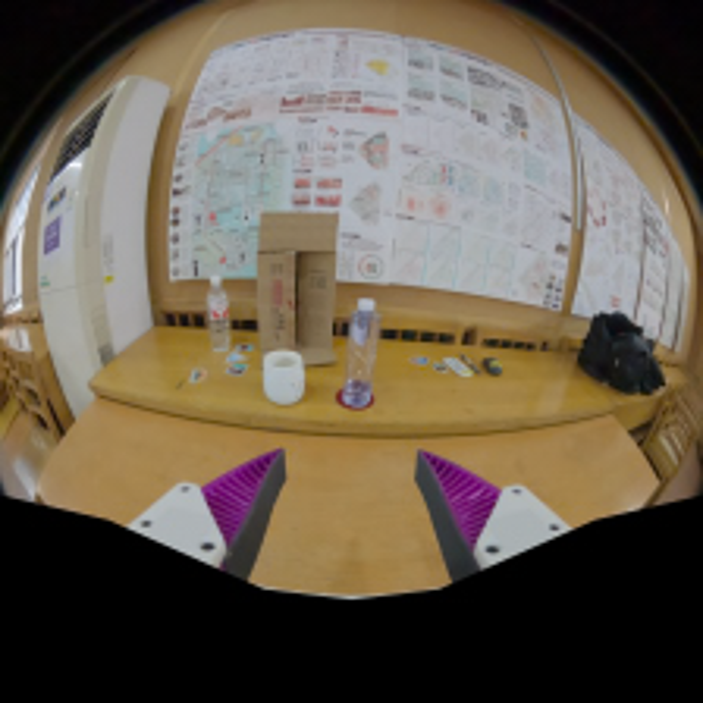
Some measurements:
Please report the distance between the lens and the spot at [356, 437].
=> 0.580 m
Please report the distance between the lens and the spot at [516, 255].
=> 0.880 m
Please report the distance between the lens and the spot at [164, 171].
=> 0.685 m
